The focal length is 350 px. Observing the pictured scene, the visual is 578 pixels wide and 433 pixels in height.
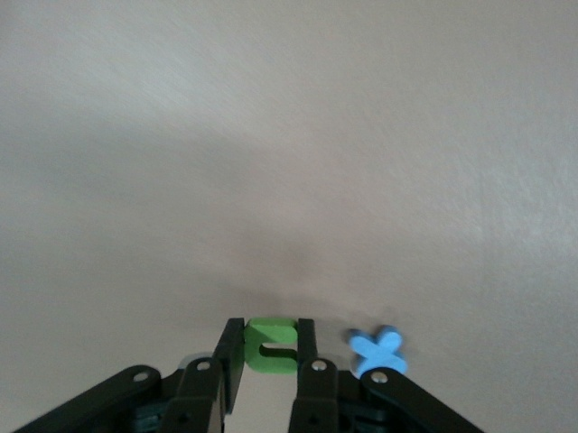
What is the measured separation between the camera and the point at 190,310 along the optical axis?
7.53 inches

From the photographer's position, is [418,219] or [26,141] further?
[26,141]

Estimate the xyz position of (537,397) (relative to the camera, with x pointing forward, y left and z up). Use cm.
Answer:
(17.3, -12.2, -8.8)

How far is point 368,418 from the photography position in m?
0.105

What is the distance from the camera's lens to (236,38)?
0.559 ft

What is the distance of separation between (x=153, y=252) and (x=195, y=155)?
58 millimetres

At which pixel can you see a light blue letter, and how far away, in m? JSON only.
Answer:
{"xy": [378, 351], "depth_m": 0.173}

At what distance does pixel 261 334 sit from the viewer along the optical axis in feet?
0.480

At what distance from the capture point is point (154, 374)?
0.111 meters

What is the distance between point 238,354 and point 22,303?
5.91 inches

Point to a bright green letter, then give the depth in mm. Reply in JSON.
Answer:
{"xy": [270, 338], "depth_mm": 146}

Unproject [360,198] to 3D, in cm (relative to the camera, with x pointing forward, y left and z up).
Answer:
(17.2, -3.4, 1.1)

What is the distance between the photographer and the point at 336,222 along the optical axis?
0.175 metres

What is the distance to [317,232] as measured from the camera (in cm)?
17.7

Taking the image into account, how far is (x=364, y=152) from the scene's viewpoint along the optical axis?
6.65 inches

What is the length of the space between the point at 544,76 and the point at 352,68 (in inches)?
3.34

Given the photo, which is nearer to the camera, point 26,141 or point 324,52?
point 324,52

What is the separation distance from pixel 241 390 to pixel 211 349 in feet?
0.092
